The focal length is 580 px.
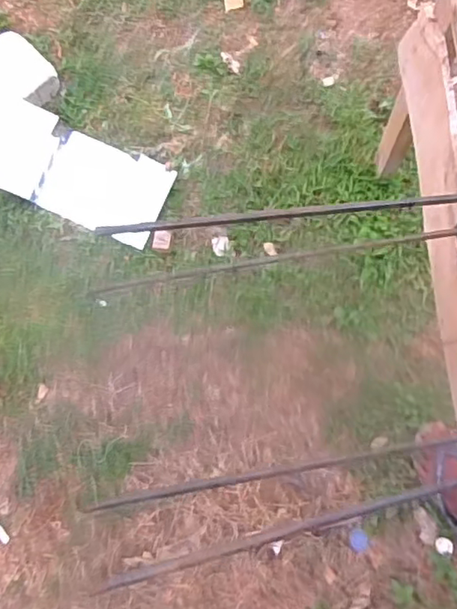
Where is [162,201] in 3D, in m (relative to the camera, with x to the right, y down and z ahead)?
(-0.148, -0.236, 1.299)

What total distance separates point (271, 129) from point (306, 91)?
13.8 cm

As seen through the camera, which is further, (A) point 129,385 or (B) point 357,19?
(B) point 357,19

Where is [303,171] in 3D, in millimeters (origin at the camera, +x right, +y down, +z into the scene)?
(171, -302, 1287)

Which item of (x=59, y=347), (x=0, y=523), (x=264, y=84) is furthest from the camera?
(x=264, y=84)

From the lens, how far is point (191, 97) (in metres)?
1.362

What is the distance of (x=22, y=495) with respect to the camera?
3.653ft

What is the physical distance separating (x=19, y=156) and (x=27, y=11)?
1.389 feet

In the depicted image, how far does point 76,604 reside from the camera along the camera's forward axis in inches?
42.93

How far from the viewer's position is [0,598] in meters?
1.085

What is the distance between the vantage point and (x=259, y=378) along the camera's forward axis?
121.6 cm

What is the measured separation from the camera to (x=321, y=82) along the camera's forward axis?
1.366 m

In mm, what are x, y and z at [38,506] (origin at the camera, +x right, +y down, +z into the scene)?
(-346, 365, 1110)

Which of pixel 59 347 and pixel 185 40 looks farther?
pixel 185 40

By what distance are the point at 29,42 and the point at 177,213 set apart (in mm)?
547

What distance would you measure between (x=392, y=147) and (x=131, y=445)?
80.3 centimetres

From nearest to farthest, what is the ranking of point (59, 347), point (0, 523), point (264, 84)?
1. point (0, 523)
2. point (59, 347)
3. point (264, 84)

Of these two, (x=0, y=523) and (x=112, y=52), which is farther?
(x=112, y=52)

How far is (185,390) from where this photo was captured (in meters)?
1.196

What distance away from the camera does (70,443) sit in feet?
3.770

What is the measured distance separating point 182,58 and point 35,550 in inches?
43.71

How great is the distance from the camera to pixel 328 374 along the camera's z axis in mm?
1216

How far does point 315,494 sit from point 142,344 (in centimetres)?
45.3
